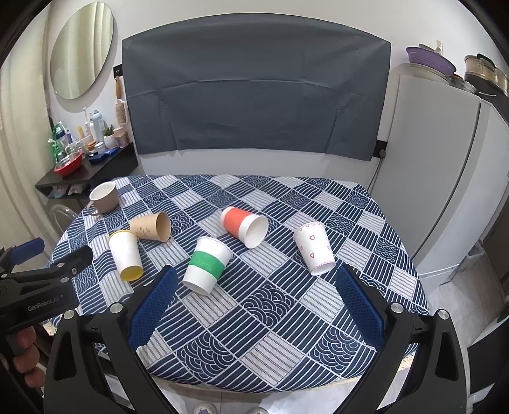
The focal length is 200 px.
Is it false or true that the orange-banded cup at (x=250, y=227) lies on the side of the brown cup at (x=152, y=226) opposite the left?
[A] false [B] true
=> [B]
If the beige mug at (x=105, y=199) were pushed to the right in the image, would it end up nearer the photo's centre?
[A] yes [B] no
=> [A]
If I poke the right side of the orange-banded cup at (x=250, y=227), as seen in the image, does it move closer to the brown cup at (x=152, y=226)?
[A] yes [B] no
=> [A]
